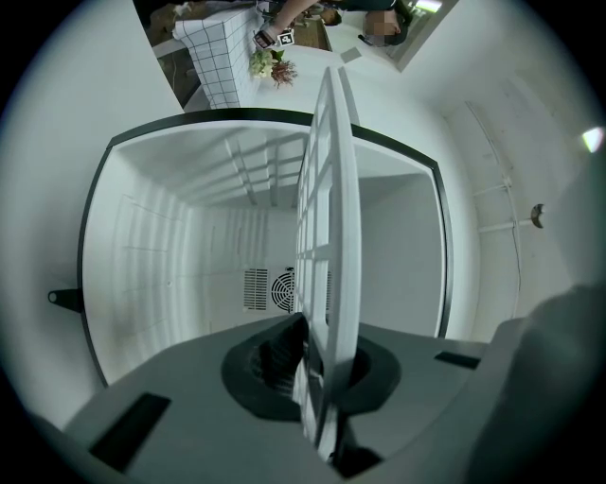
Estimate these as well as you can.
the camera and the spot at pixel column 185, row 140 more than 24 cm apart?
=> nope
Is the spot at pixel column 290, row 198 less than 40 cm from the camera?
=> yep
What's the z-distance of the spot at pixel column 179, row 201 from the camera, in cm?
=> 22.4 cm
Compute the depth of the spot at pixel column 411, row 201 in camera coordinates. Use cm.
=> 16.5 cm
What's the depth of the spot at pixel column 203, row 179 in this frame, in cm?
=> 17.1 cm
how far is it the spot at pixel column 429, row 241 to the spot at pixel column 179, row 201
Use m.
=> 0.415 m
